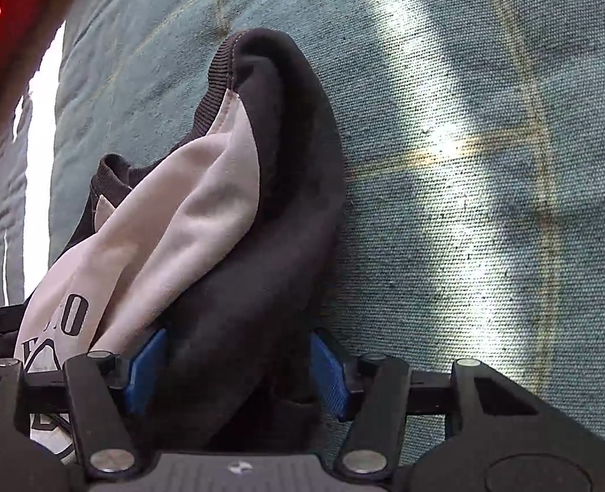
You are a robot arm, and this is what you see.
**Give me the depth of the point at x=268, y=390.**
17.0 cm

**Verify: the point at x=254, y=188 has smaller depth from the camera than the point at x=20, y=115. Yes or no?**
yes

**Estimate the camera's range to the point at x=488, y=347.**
14.5 cm

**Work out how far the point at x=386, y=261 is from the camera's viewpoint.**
17.3 cm

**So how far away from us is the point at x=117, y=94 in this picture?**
33.3 cm

